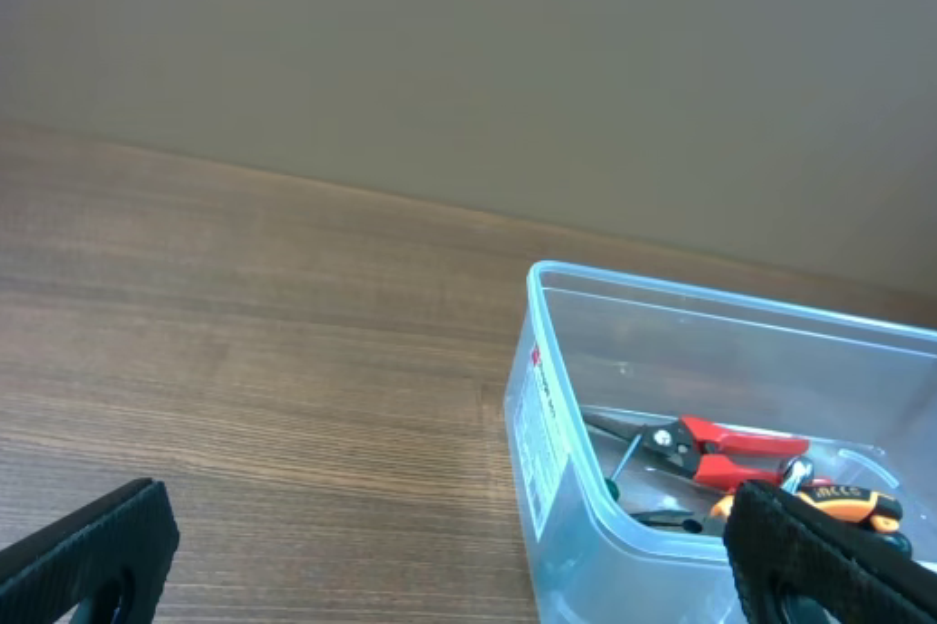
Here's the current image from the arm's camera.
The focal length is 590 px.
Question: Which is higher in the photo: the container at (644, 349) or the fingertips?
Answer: The container at (644, 349).

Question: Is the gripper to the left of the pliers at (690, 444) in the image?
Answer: Yes

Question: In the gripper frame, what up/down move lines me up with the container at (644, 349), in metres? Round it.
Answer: Down 0.12 metres.

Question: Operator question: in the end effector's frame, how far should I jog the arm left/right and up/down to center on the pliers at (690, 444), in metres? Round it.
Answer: Right 0.15 metres / down 0.17 metres.

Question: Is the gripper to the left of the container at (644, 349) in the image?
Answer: Yes

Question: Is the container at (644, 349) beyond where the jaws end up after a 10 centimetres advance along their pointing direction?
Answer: Yes

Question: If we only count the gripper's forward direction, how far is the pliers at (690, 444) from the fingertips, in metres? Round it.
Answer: About 0.22 metres.

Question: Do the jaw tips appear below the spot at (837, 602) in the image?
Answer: No.

